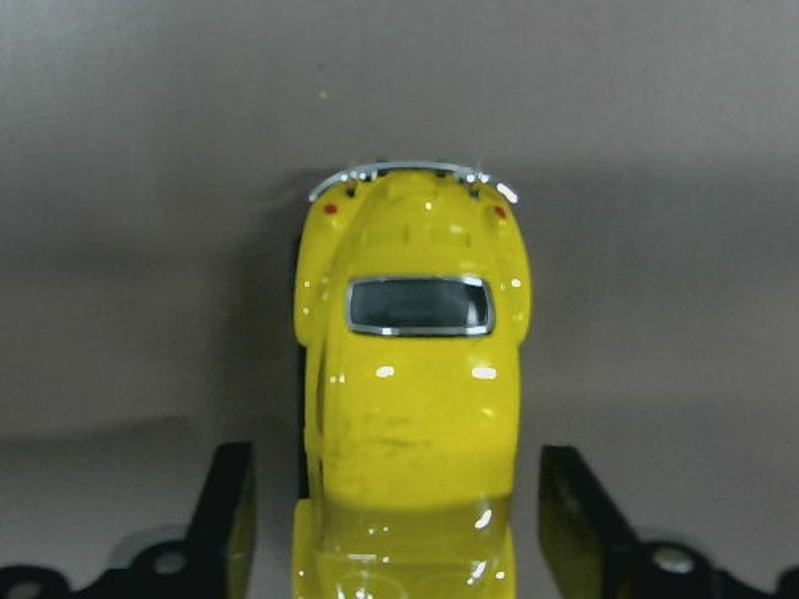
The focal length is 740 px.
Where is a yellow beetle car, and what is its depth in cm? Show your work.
Position in the image: (412, 287)
Edges: (305, 379), (519, 379)
Size in pixels = 519 - 305 = 214 px
Real size ~ 4.0 cm
Depth = focal length * real size / size in pixels = 740 * 4.0 / 214 = 13.8 cm
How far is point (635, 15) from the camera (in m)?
0.170
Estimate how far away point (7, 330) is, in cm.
18.9
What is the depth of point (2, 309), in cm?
18.7
